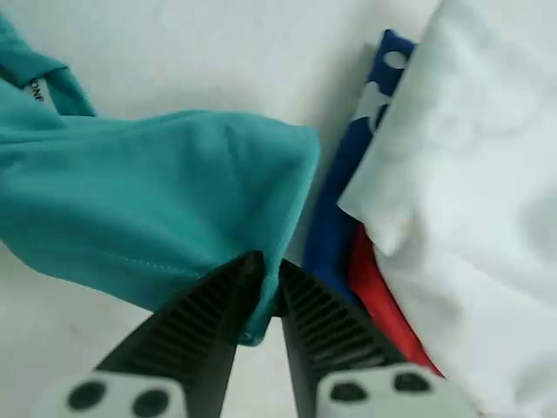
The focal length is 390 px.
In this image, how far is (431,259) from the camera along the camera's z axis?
14.9cm

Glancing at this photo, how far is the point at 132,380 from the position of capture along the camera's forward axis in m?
0.074

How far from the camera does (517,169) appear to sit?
16.4 centimetres

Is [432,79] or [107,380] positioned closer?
[107,380]

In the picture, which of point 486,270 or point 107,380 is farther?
point 486,270

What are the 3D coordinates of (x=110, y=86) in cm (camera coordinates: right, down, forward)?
(-8.6, -6.0, 19.2)

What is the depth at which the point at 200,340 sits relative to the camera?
93 millimetres

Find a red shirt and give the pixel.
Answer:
[383,322]

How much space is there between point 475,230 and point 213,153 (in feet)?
0.352

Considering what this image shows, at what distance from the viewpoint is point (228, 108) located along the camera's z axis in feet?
0.666

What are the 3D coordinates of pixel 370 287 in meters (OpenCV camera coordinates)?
(0.035, 0.033, 0.167)

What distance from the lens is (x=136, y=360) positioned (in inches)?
3.30

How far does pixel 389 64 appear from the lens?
0.203 meters

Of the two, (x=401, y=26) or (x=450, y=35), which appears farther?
(x=401, y=26)

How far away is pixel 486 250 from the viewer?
6.08 inches

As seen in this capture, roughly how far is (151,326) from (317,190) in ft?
0.423

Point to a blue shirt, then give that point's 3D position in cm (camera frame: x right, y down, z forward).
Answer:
[329, 231], at (2.0, 1.1, 18.8)

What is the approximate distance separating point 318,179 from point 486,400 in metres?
0.125

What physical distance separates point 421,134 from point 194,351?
11.9 cm
